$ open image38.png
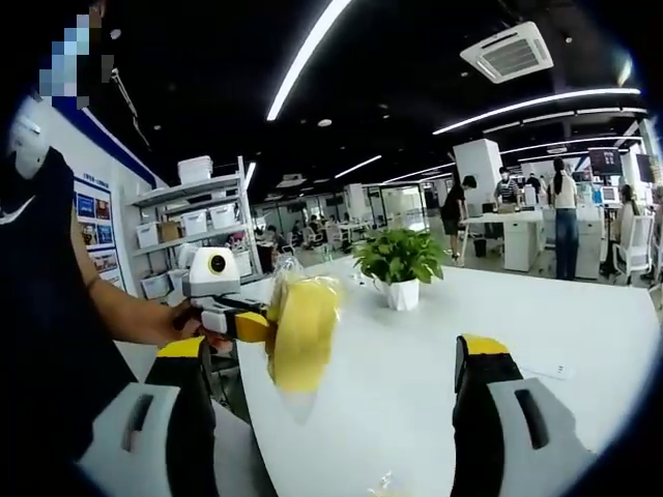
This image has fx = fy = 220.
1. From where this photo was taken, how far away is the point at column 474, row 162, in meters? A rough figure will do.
The camera is 4.0 m from the point at column 474, row 162.
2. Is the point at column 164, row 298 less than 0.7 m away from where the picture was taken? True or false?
false
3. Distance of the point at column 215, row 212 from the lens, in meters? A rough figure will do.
It's about 2.1 m away.
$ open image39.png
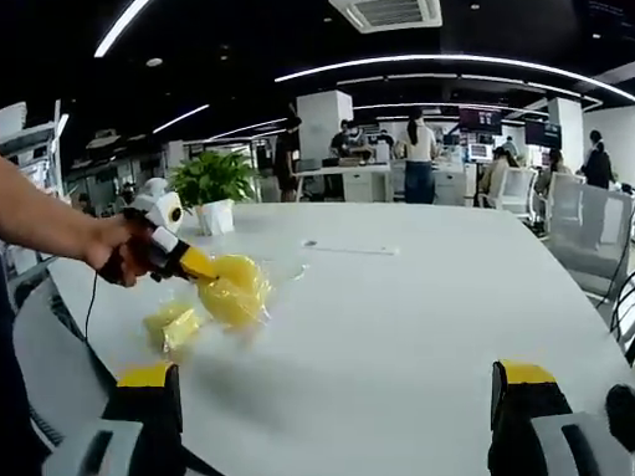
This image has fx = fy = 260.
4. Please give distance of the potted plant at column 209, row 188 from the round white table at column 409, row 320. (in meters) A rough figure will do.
Just about 0.8 m.
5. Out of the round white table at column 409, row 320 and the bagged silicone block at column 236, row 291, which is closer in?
The closer one is the bagged silicone block.
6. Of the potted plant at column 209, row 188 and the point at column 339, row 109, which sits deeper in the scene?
Farther: the point at column 339, row 109
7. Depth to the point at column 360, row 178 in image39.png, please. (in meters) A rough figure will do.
3.2 m, roughly.
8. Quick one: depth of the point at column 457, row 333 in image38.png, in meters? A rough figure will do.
0.6 m from the camera.
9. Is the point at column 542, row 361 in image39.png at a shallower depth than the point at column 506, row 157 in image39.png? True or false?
true
